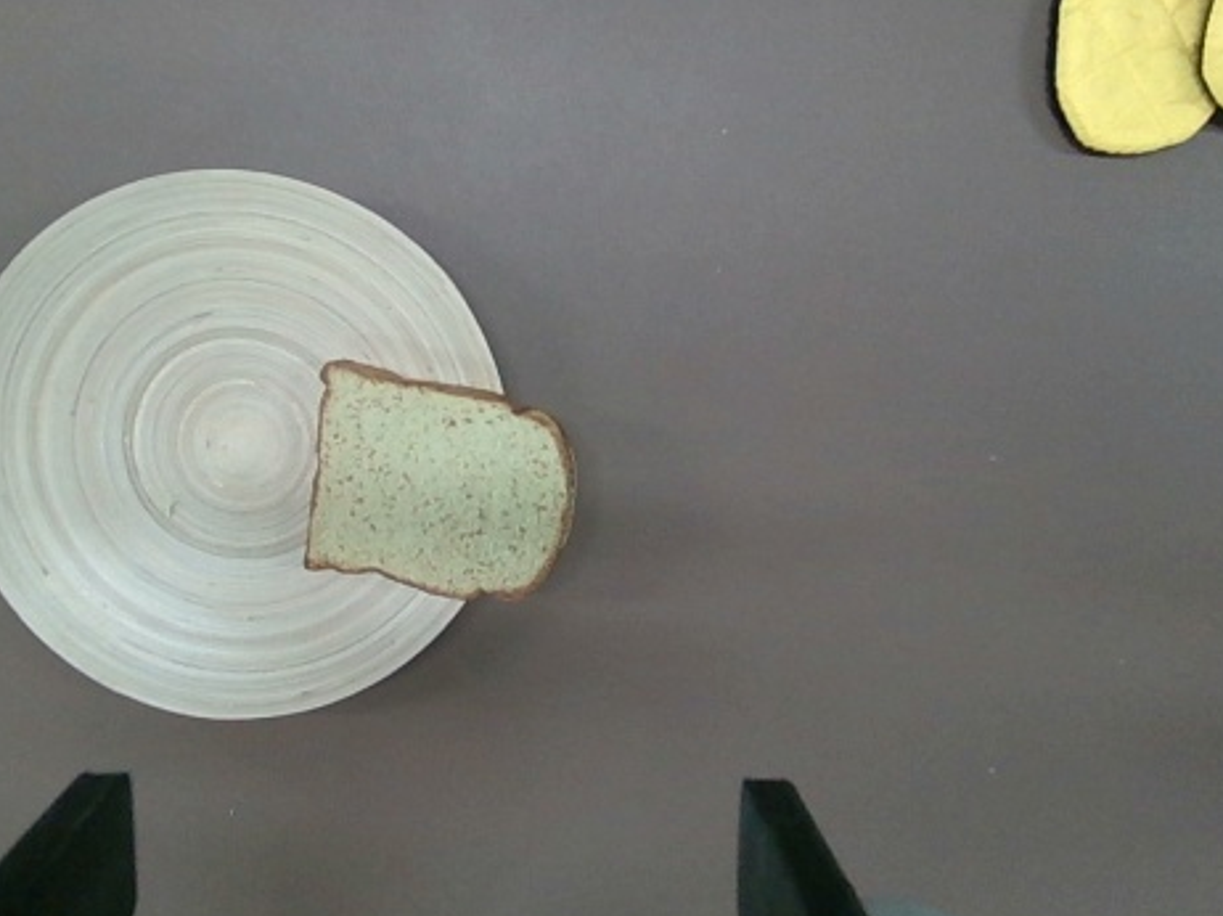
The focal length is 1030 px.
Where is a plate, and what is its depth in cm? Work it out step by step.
Position in the image: (136, 401)
Endpoints: (168, 707), (265, 176)
Span in the image = sqrt((265 - 168)^2 + (707 - 176)^2) = 540 px
Actual span: about 30.0 cm
Distance from the camera = focal length * actual span / span in the image = 1030 * 30.0 / 540 = 57.2 cm
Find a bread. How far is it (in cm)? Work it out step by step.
Position in the image: (440, 480)
Endpoints: (319, 462), (570, 515)
Span in the image = sqrt((570 - 319)^2 + (515 - 462)^2) = 257 px
Actual span: about 14.1 cm
Distance from the camera = focal length * actual span / span in the image = 1030 * 14.1 / 257 = 56.5 cm
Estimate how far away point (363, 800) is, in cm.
61.7
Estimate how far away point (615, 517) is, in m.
0.59
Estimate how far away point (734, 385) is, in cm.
58.2
